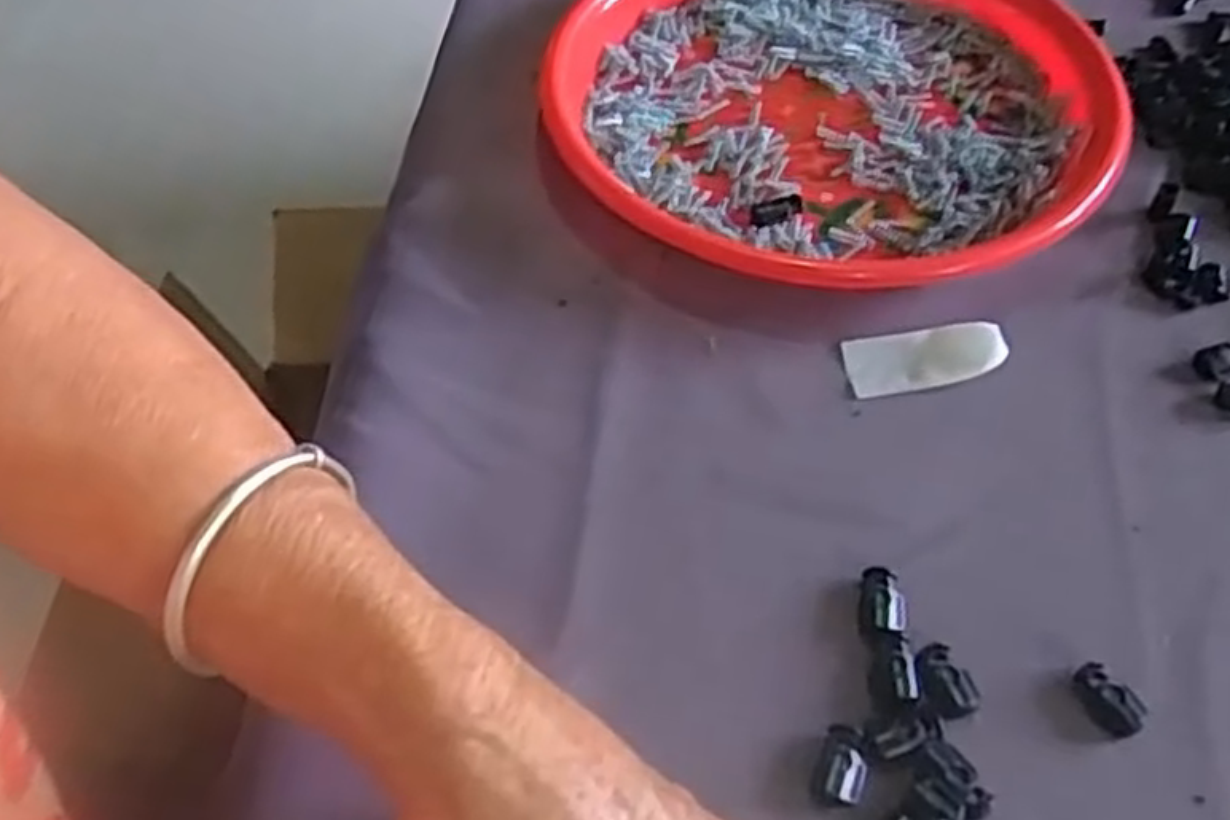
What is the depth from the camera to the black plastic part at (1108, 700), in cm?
31.9
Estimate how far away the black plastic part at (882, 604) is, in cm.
33.9
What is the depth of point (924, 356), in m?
0.400
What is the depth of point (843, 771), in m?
0.305
